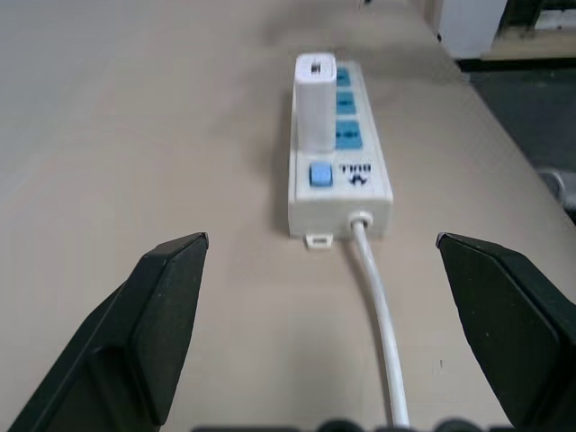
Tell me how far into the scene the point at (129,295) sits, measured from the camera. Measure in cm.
6.6 centimetres.

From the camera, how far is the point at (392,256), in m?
0.188 metres.

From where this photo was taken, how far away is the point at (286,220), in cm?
20.7 centimetres.

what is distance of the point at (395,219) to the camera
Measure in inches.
8.1 inches.

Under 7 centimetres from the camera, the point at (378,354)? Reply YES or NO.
NO.

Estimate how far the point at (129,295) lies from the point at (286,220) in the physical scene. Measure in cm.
14.4 centimetres.

